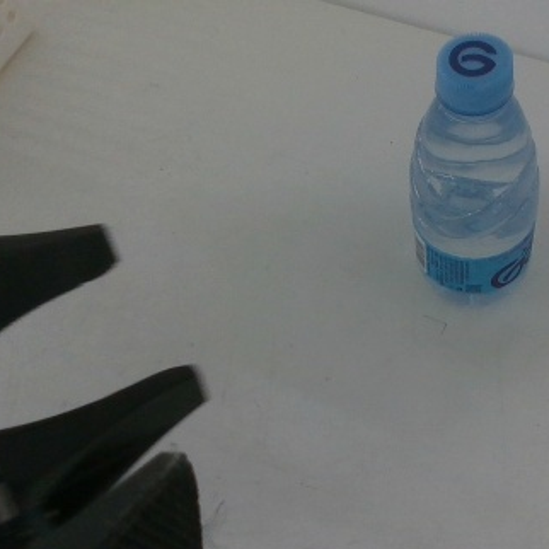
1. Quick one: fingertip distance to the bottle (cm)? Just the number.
25.7
